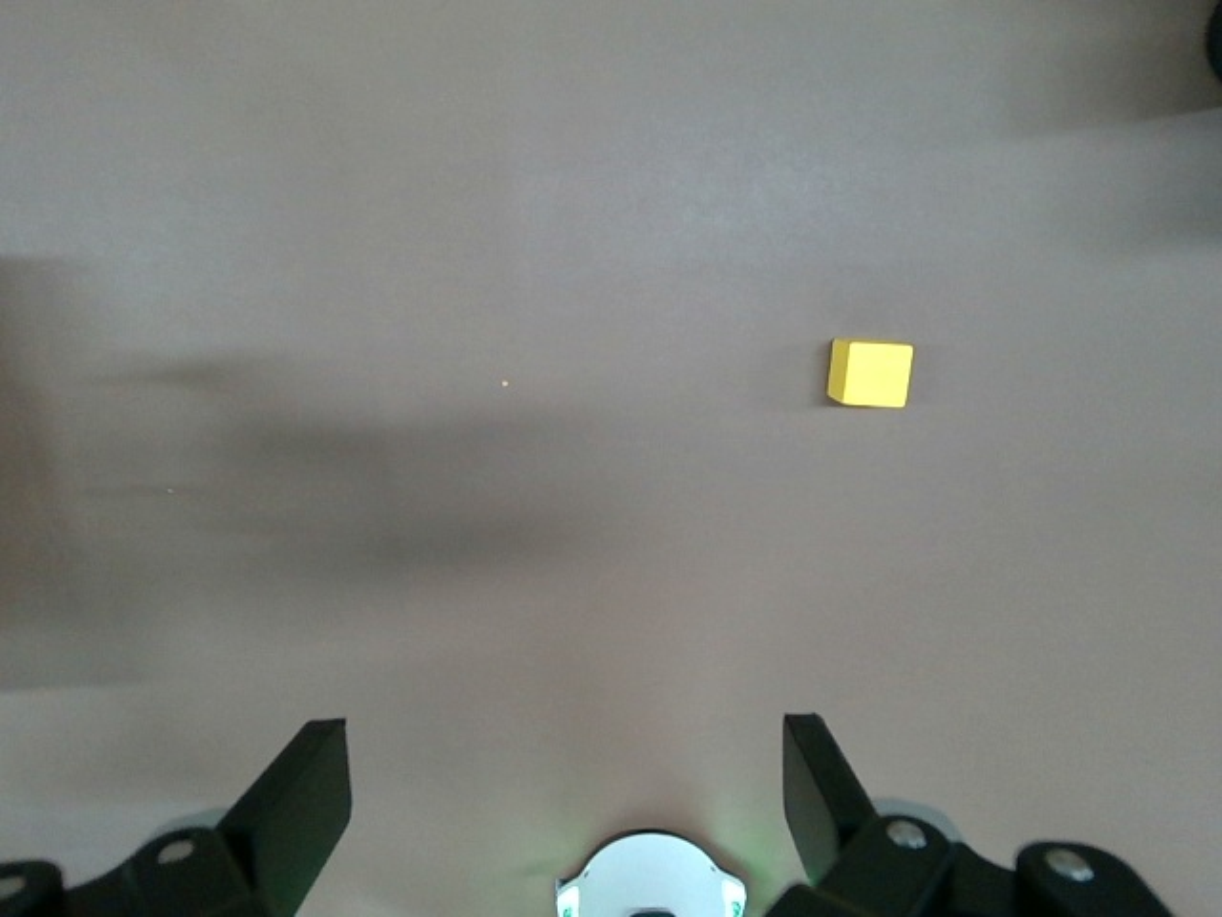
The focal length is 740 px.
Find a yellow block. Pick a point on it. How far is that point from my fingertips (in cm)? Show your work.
Where the fingertips would meet: pixel (567, 730), depth ≈ 16.4 cm
Yellow block: pixel (873, 373), depth ≈ 57.3 cm
Forward = object depth - fingertip depth = 57.3 - 16.4 = 40.9 cm
Right of the fingertips ≈ 21.1 cm
Down from the fingertips ≈ -12.8 cm
Total distance = √(forward² + right² + down²) = √(40.9² + 21.1² + (-12.8)²) = 47.8 cm
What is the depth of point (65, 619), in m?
0.682
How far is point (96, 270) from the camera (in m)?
0.607
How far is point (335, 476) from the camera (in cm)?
64.6
